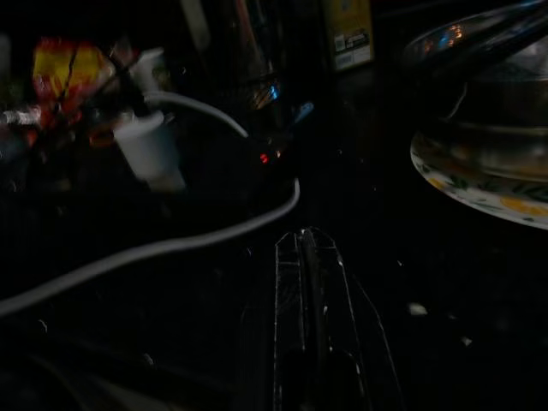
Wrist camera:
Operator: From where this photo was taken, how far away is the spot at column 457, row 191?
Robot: 19.6 centimeters.
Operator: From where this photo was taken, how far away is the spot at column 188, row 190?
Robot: 23.4 centimeters.
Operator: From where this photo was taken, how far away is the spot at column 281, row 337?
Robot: 6.5 centimeters.
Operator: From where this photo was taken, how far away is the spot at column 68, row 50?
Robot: 53.9 centimeters.
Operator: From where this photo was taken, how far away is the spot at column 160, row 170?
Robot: 22.8 centimeters.
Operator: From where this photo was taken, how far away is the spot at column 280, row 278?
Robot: 7.8 centimeters.
